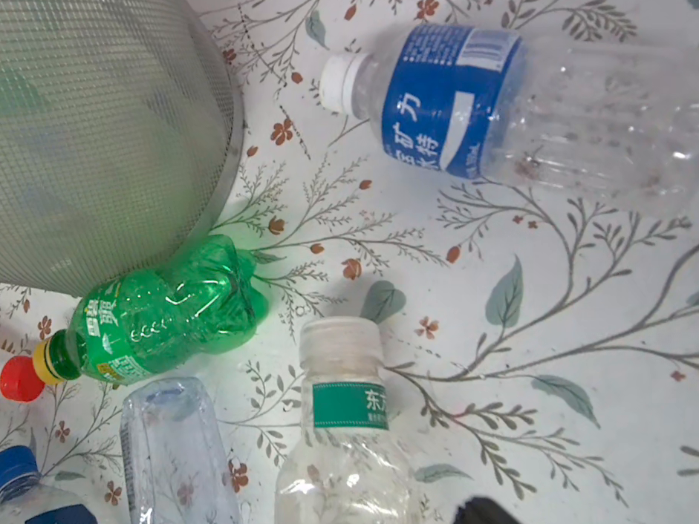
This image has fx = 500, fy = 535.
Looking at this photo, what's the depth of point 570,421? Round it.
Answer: Approximately 25 cm.
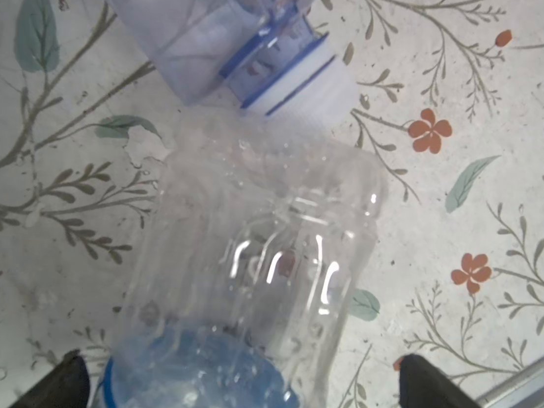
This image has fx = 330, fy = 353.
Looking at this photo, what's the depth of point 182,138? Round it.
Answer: Approximately 12 cm.
